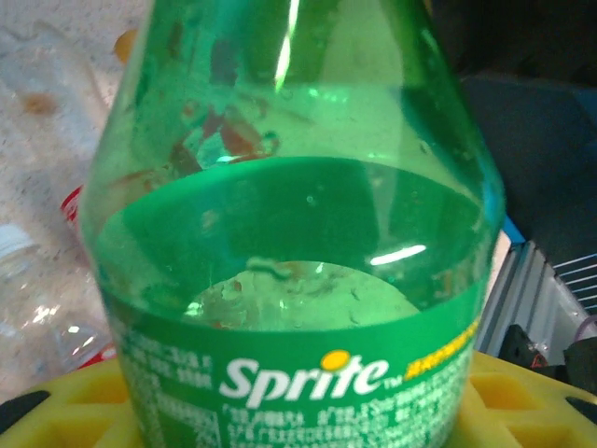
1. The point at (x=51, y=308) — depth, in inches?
~8.7 in
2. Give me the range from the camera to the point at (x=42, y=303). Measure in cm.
~21.8 cm
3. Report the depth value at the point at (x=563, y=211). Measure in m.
~0.584 m
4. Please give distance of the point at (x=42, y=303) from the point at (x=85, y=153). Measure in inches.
~4.5 in
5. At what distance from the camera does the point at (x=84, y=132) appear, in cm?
~27.6 cm
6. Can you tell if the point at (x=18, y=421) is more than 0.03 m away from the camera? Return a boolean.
true
